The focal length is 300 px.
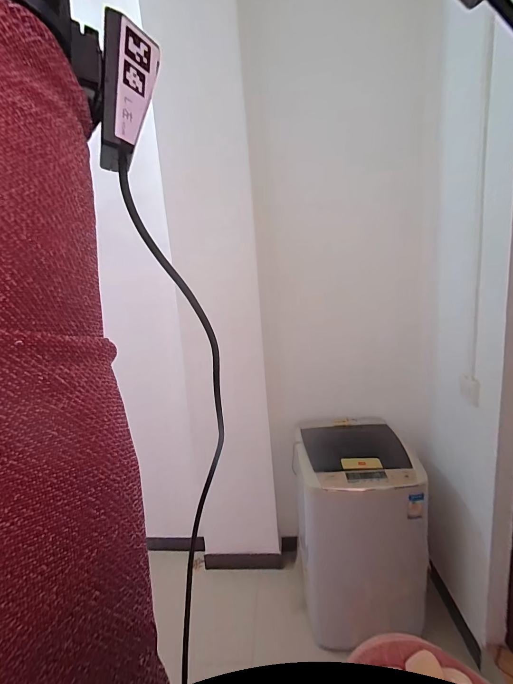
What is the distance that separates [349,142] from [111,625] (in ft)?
6.105

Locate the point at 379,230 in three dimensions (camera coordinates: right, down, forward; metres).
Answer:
(0.625, -0.567, 1.546)

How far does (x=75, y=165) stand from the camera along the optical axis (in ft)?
0.443

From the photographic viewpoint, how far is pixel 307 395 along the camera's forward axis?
2012 mm

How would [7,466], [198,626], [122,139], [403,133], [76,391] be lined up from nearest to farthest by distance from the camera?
[7,466] → [76,391] → [122,139] → [403,133] → [198,626]

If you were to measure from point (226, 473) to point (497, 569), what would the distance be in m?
1.288

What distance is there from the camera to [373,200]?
152.5 centimetres

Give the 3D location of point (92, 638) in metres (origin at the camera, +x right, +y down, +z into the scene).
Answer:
(-0.053, 0.095, 0.098)

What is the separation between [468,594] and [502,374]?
3.594ft

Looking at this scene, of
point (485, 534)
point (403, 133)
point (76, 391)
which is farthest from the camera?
point (403, 133)

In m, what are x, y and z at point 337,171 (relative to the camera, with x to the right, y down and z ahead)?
(0.424, -0.888, 1.579)

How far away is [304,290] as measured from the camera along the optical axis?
1.826m

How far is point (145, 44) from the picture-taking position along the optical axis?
0.167 metres

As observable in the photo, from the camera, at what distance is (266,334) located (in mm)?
1969

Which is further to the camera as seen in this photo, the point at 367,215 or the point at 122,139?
the point at 367,215

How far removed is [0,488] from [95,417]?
34 millimetres

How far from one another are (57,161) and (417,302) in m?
1.618

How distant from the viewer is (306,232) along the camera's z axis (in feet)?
5.550

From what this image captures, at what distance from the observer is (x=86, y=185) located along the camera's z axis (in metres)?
0.144

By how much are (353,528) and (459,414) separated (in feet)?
2.259

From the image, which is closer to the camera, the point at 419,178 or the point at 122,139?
the point at 122,139

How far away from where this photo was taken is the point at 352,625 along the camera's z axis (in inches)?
53.96

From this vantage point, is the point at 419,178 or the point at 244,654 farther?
the point at 244,654
